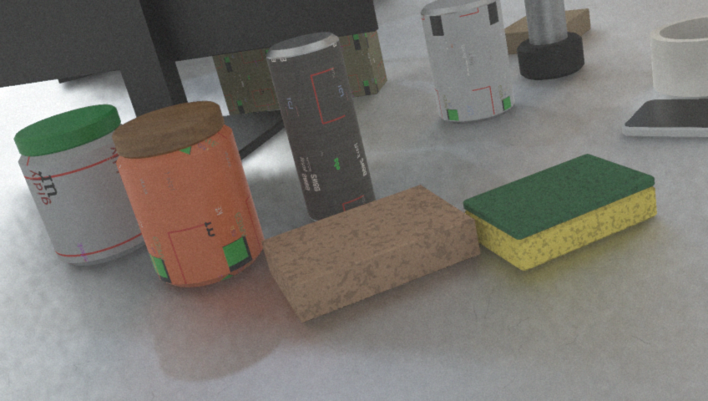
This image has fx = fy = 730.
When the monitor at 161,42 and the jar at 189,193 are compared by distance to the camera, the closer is the jar.
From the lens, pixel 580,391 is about 32.1 centimeters away.
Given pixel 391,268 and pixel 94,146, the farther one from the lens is pixel 94,146.
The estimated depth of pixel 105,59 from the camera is 82.4 centimeters.
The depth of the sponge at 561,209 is 42.7 centimeters.
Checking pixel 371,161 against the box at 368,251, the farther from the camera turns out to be pixel 371,161.
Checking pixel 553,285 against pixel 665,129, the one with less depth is pixel 553,285.
